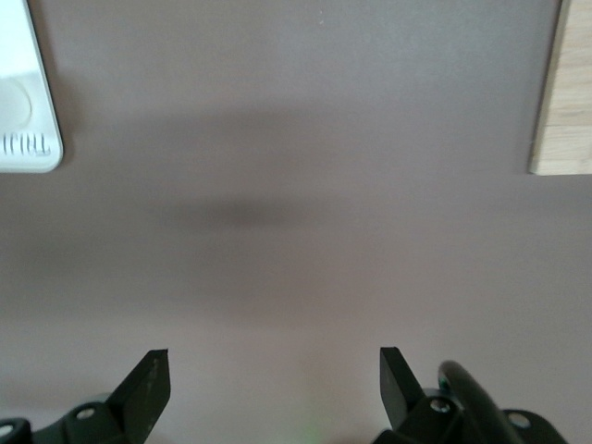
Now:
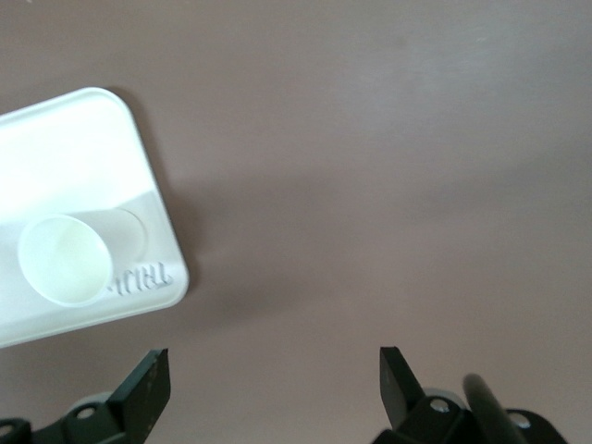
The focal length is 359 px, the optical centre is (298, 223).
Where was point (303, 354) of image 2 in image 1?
[148, 237]
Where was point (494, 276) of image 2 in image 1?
[300, 213]
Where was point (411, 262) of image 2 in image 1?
[239, 186]
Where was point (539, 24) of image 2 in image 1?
[367, 22]
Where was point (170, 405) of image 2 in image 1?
[40, 252]
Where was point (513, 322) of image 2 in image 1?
[308, 252]
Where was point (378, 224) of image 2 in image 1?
[219, 149]
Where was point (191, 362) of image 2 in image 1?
[60, 221]
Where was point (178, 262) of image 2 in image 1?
[56, 138]
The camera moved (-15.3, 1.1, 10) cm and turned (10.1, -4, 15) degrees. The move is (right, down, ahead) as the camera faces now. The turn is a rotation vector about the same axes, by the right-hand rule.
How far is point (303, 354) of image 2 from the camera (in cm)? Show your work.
In image 1: (148, 237)
Lens distortion: small
With the camera's turn undone = (148, 237) rotated by (-10.1, 4, -15) degrees = (189, 335)
Disparity in x = 189 - 303 = -114 px
Pixels from centre = 189 - 298 = -109 px
Depth = (focal length * move right - pixels from centre * move ahead) / disparity = (359 * (-15.3) - (-109) * 10) / (-114) = (-5492.7 - (-1090)) / (-114) = -4402.7 / (-114) = 38.6 cm
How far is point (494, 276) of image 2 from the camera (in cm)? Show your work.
In image 1: (300, 213)
Lens distortion: small
With the camera's turn undone = (300, 213) rotated by (-10.1, 4, -15) degrees = (331, 273)
Disparity in x = 331 - 494 = -163 px
Pixels from centre = 331 - 298 = 33 px
Depth = (focal length * move right - pixels from centre * move ahead) / disparity = (359 * (-15.3) - 33 * 10) / (-163) = (-5492.7 - 330) / (-163) = -5822.7 / (-163) = 35.7 cm
